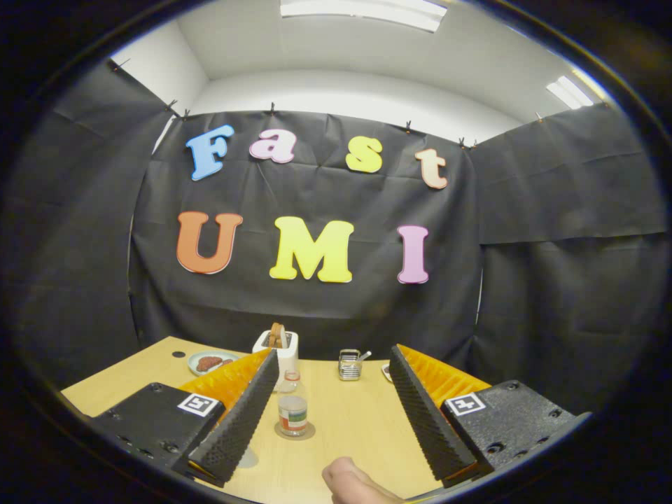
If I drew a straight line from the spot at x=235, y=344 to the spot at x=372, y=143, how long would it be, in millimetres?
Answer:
about 1304 mm
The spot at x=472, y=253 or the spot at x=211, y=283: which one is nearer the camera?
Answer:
the spot at x=211, y=283
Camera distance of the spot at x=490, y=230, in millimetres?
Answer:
about 1001 mm
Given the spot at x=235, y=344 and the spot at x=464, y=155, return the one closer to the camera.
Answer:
the spot at x=235, y=344
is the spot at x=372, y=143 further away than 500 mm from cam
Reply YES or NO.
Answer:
YES
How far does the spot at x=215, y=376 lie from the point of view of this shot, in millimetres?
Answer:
about 90 mm
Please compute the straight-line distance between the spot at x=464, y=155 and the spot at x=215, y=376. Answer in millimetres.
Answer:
about 1574 mm
